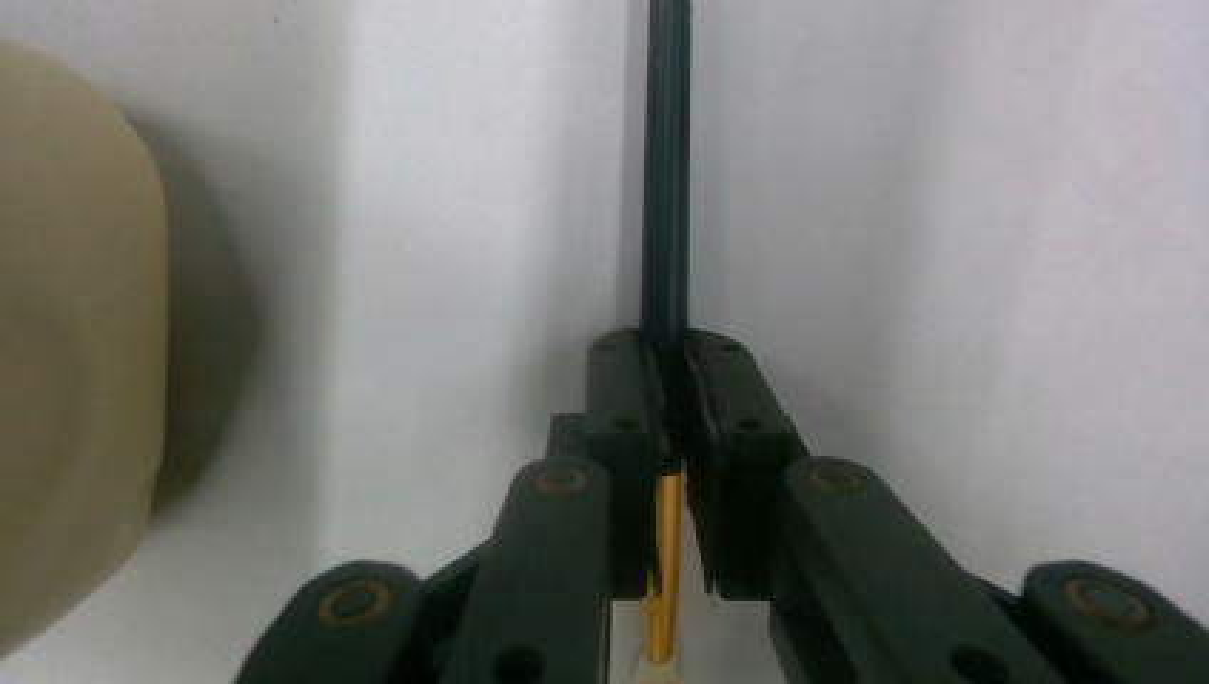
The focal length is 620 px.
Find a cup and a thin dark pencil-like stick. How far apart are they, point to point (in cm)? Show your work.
Cup: at (69, 374), depth ≈ 7.9 cm
Thin dark pencil-like stick: at (662, 172), depth ≈ 9.3 cm
Difference in the image plane ≈ 8.3 cm
Depth difference = 9.3 - 7.9 = 1.4 cm
Distance = √(difference in the image plane² + depth difference²) = √(8.3² + 1.4²) = 8.4 cm
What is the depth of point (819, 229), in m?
0.104
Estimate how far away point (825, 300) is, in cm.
10.6
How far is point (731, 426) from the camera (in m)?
0.072
